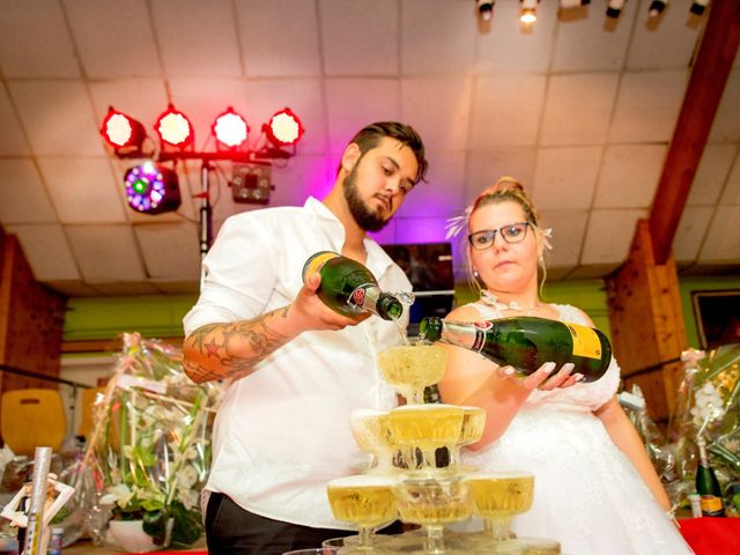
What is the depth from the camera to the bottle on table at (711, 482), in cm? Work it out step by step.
Edge pixels: (698, 436), (718, 516)
Physical span across the line of sight ≈ 34.0 cm
Span in the image = √((718 − 698)² + (516 − 436)²) = 82 px
Focal length ≈ 660 px
Distance from the camera = focal length × physical span / span in the image = 660 × 34.0 / 82 = 273.7 cm
